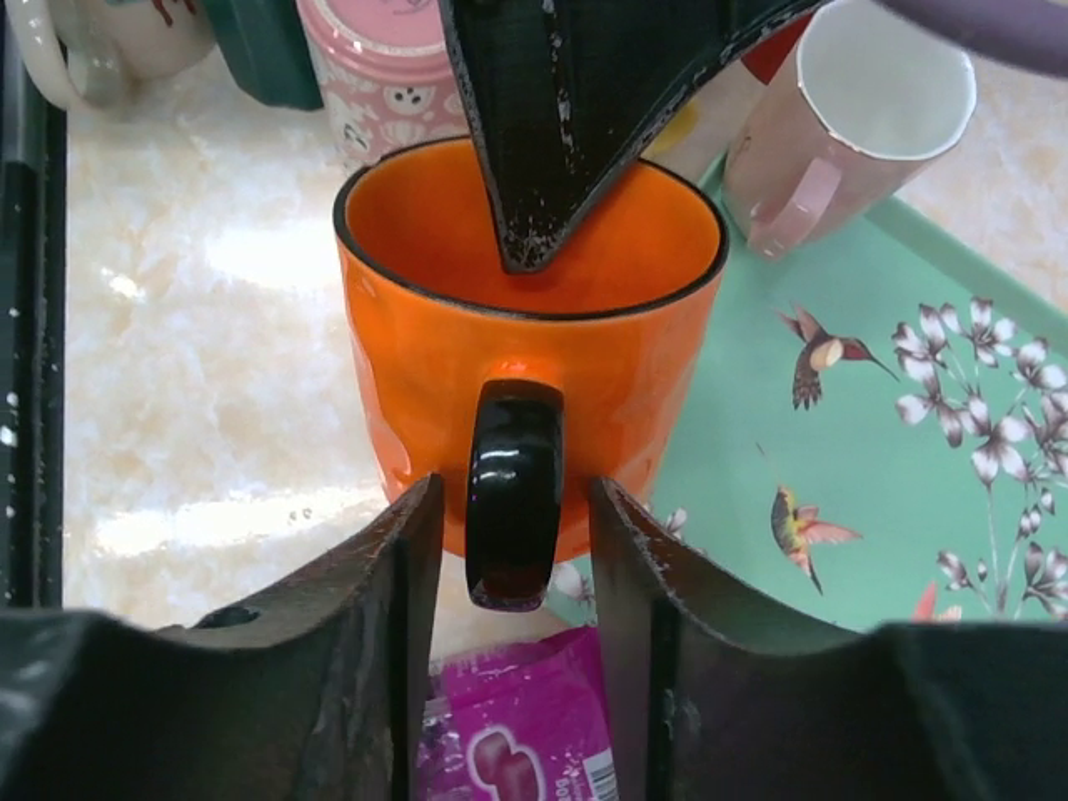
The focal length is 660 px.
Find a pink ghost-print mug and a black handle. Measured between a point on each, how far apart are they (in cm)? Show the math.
Pink ghost-print mug: pixel (384, 70), depth ≈ 25.2 cm
Black handle: pixel (518, 443), depth ≈ 11.5 cm
Difference across the image ≈ 14.7 cm
Depth difference = 25.2 - 11.5 = 13.7 cm
Total distance = √(difference across the image² + depth difference²) = √(14.7² + 13.7²) = 20.1 cm
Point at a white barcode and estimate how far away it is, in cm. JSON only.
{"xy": [598, 766], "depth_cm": 26.0}
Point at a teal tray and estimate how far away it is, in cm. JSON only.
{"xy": [925, 518], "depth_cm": 36.0}
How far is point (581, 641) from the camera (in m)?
0.283
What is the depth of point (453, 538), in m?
0.161
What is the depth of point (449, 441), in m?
0.140
